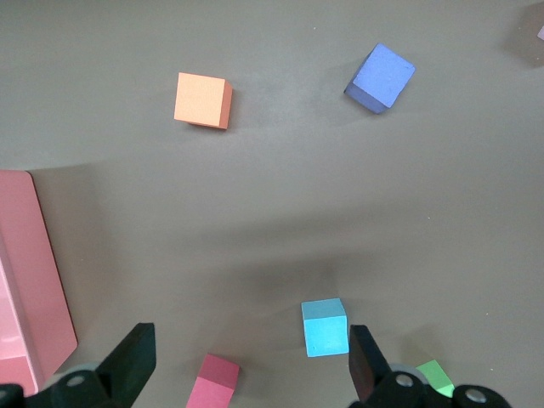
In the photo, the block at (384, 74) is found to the right of the gripper.
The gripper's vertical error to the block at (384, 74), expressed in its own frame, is 8.2 in up.
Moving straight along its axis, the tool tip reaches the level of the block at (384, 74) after 10.6 in.
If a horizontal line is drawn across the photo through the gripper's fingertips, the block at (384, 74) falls above it.
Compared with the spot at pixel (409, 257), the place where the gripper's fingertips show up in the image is lower.
